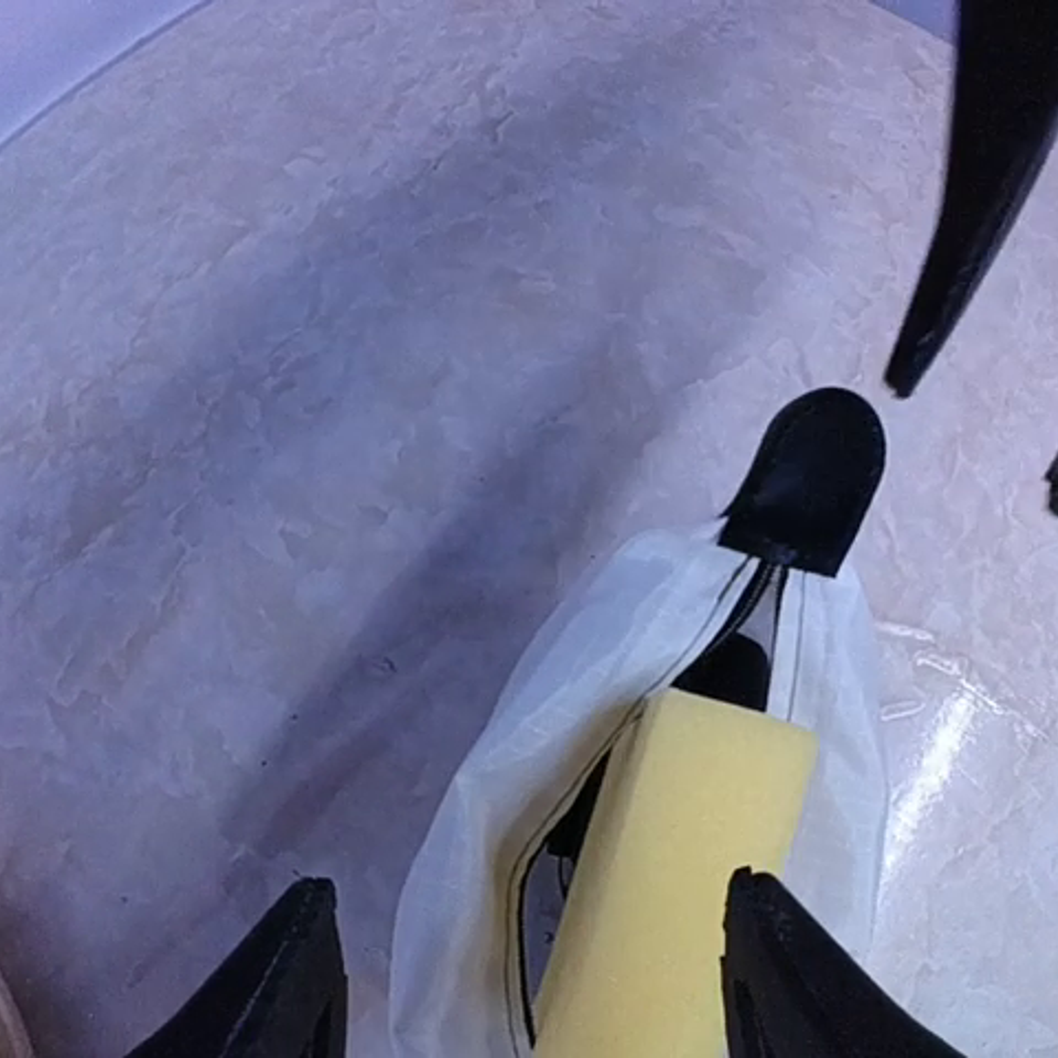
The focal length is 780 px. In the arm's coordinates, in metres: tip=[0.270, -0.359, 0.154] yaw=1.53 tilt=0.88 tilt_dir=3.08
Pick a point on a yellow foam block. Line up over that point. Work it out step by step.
Yellow foam block: pixel (708, 776)
Going straight down, the gripper lands at: (527, 897)
Error right in the image ≈ 0.032 m
Error up in the image ≈ 0.020 m
Image right, in the arm's axes = (cos(yaw), sin(yaw)) = (cos(1.53), sin(1.53)) = (0.041, 0.999)
Image up, in the arm's axes = (-sin(yaw), cos(yaw)) = (-0.999, 0.041)
Move = error right * image right + error up * image up = 0.032 * (0.041, 0.999) + 0.020 * (-0.999, 0.041) = (-0.019, 0.033) m
Target = tip + move = (0.270, -0.359) + (-0.019, 0.033) = (0.251, -0.326) m
Length of the move = sqrt((-0.019)^2 + 0.033^2) = 0.038 m
Lined up before the move (within 0.02 m)? 0.038 >= 0.02, so no
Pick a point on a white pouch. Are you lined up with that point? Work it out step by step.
White pouch: pixel (660, 600)
Going straight down, the gripper lands at: (527, 897)
Error right in the image ≈ 0.027 m
Error up in the image ≈ 0.056 m
Image right, in the arm's axes = (cos(yaw), sin(yaw)) = (cos(1.53), sin(1.53)) = (0.041, 0.999)
Image up, in the arm's axes = (-sin(yaw), cos(yaw)) = (-0.999, 0.041)
Move = error right * image right + error up * image up = 0.027 * (0.041, 0.999) + 0.056 * (-0.999, 0.041) = (-0.055, 0.029) m
Target = tip + move = (0.270, -0.359) + (-0.055, 0.029) = (0.215, -0.330) m
Length of the move = sqrt((-0.055)^2 + 0.029^2) = 0.062 m
Lined up (within 0.02 m)? 0.062 >= 0.02, so no
